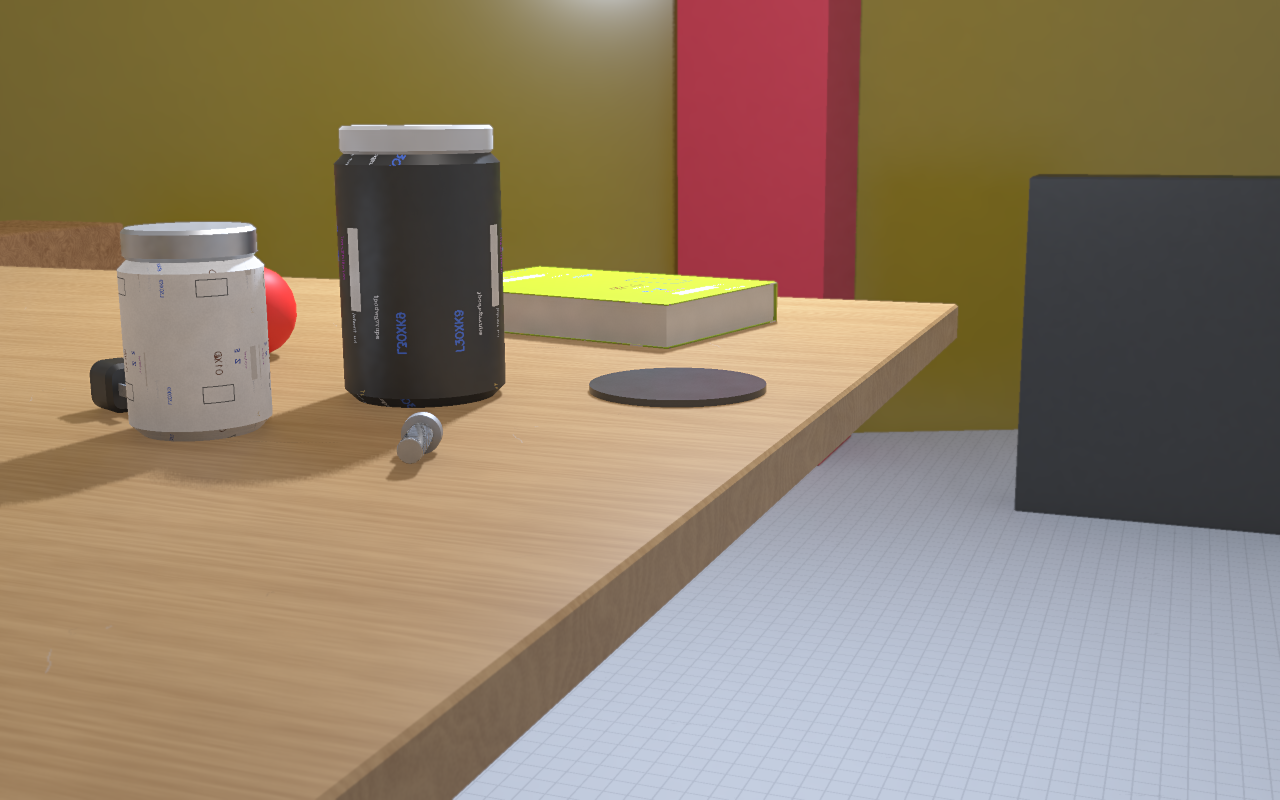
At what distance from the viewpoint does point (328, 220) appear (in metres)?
3.54

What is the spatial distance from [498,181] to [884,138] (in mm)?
2954

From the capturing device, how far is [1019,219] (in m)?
3.64

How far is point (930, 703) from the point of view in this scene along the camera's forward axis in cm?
200.2

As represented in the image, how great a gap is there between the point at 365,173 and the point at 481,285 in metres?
0.08

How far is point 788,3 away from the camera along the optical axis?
10.481 ft

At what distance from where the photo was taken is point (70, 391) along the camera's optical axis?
80.8 cm

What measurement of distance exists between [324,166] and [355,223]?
2.89m

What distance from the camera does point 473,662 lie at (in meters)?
0.40

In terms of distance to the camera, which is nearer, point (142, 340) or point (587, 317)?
point (142, 340)

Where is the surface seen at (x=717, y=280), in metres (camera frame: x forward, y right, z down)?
(1.073, 0.059, -0.091)

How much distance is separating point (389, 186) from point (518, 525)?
0.26 metres

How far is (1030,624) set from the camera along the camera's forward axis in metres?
2.31

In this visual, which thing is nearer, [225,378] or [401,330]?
[225,378]

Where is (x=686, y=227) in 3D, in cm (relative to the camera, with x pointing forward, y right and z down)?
(338.3, 11.2, -41.6)

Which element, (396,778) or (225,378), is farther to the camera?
(225,378)

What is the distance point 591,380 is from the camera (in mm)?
808
